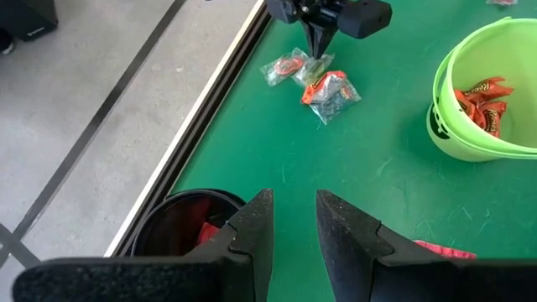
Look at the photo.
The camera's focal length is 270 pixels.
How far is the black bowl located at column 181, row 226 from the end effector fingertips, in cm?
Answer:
29.5 cm.
